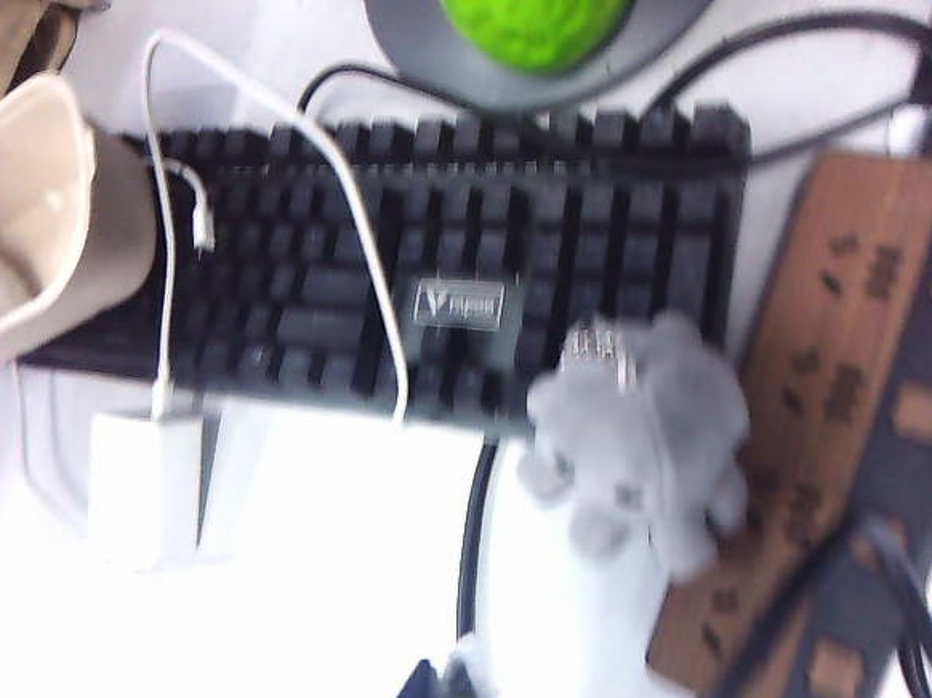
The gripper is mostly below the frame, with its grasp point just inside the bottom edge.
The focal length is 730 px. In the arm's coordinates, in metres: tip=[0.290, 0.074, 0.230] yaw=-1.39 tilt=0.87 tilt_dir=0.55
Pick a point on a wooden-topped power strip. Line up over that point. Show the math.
Wooden-topped power strip: at (835, 434)
Where the gripper would land: (682, 609)
Gap right in the image ≈ 0.051 m
Gap up in the image ≈ 0.058 m
Image right, in the arm's axes = (cos(yaw), sin(yaw)) = (cos(-1.39), sin(-1.39)) = (0.180, -0.984)
Image up, in the arm's axes = (-sin(yaw), cos(yaw)) = (0.984, 0.180)
Move = gap right * image right + gap up * image up = 0.051 * (0.180, -0.984) + 0.058 * (0.984, 0.180) = (0.066, -0.040) m
Goal = tip + move = (0.290, 0.074) + (0.066, -0.040) = (0.356, 0.034) m
Distance to move = sqrt(0.066^2 + (-0.040)^2) = 0.077 m
Lined up before moving (within 0.02 m)? 0.077 >= 0.02, so no
